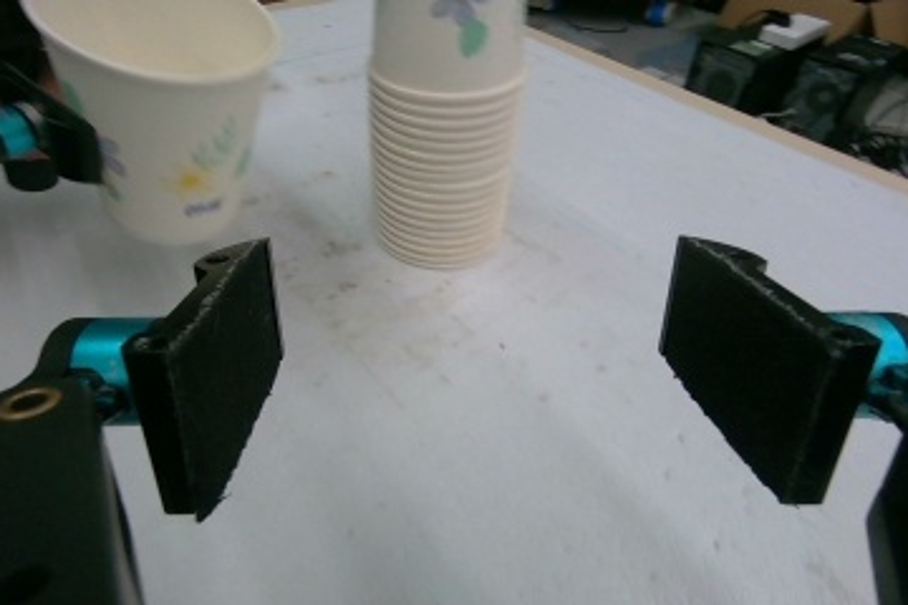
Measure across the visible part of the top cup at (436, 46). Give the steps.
True size ≈ 6.0 cm
Edge pixels: (374, 46), (520, 46)
Size in pixels = 520 − 374 = 146 px
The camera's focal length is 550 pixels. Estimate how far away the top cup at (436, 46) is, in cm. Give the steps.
Distance from the camera = focal length × true size / size in pixels = 550 × 6.0 / 146 = 22.6 cm
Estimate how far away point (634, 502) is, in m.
0.198
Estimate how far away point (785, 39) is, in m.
1.377
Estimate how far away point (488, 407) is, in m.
0.226
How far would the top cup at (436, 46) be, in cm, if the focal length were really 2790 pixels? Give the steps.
Distance from the camera = focal length × true size / size in pixels = 2790 × 6.0 / 146 = 114.7 cm
